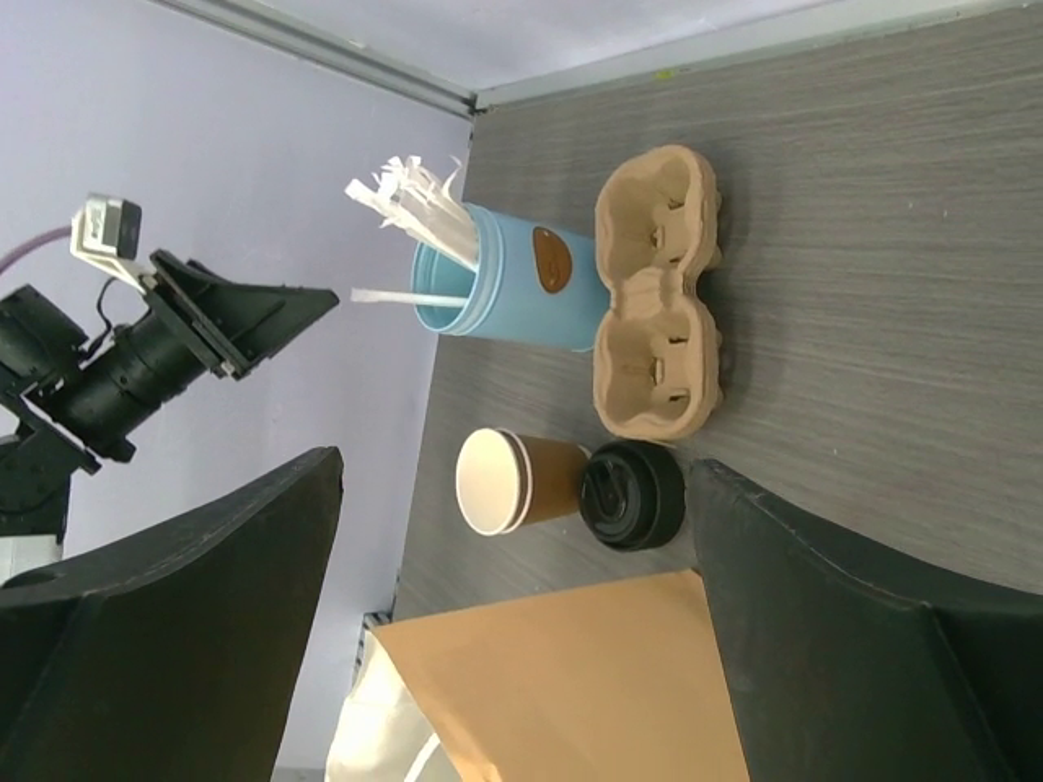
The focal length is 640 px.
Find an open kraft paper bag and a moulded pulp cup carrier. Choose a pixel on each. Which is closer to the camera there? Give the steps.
Open kraft paper bag: pixel (571, 686), depth ≈ 32.0 cm
Moulded pulp cup carrier: pixel (660, 294), depth ≈ 45.9 cm
Depths: 32.0 < 45.9
Answer: open kraft paper bag
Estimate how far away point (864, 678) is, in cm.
7.2
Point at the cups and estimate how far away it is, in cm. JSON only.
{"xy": [525, 479], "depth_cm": 50.5}
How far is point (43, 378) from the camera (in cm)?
42.9
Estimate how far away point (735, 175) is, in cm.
48.0
